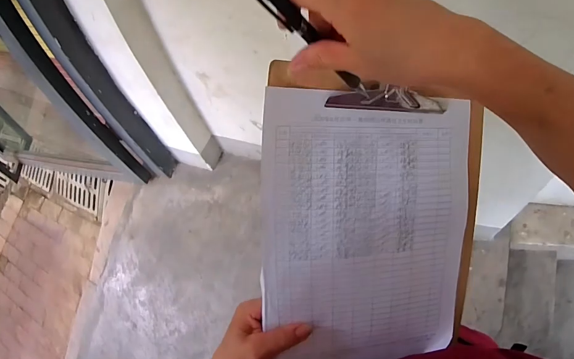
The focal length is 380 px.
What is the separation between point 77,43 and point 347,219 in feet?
3.765

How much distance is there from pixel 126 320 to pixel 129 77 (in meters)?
1.049

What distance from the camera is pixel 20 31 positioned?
3.004 ft

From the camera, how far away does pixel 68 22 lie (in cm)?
100.2

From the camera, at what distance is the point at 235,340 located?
0.366m

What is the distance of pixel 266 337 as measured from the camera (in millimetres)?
356

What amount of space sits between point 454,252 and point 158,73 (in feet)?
3.816

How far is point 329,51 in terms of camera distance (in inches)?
9.76

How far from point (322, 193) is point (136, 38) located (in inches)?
39.31

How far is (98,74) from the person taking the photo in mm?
1240

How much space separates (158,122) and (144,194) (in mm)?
481

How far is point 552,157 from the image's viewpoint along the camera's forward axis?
230 mm

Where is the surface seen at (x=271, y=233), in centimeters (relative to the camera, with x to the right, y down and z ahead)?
(-1.5, 5.0, 35.4)

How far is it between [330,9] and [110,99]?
1.343 metres

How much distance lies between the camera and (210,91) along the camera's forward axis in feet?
4.443

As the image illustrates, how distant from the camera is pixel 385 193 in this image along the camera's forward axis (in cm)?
35.7

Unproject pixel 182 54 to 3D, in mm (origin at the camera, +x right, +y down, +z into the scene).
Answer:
(-363, -399, 1197)

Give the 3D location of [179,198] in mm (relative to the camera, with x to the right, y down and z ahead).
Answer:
(-526, 106, 1820)
